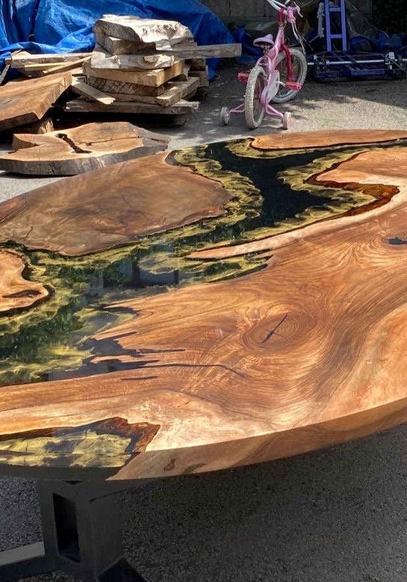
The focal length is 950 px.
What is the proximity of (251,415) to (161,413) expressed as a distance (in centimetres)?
15

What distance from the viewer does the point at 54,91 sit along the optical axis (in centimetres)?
613

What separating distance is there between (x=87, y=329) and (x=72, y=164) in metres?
3.55

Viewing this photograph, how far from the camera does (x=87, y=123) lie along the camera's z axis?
641 centimetres

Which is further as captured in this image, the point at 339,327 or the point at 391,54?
the point at 391,54

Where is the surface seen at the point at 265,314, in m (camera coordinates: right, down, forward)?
(0.12, 0.05, 1.89)

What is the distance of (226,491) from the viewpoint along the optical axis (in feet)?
8.58

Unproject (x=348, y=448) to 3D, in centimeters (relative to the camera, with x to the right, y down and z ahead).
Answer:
(42, 45, 278)

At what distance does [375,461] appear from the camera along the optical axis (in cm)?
271

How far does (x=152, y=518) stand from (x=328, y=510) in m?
0.46

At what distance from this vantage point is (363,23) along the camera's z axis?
8512 mm

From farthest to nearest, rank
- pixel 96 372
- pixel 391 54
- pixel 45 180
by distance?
pixel 391 54 > pixel 45 180 > pixel 96 372

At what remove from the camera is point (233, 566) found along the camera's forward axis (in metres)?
2.33

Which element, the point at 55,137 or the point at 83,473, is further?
the point at 55,137

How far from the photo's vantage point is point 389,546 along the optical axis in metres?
2.36

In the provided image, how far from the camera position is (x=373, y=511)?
2495 mm

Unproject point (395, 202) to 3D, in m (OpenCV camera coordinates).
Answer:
(0.51, -0.24, 2.52)

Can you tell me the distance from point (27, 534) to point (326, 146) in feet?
5.01

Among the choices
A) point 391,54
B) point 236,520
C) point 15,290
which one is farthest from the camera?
point 391,54

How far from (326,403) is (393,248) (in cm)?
73

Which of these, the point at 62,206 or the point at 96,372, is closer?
the point at 96,372

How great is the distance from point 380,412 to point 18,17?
6.40m

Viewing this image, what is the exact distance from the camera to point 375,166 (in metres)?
2.83
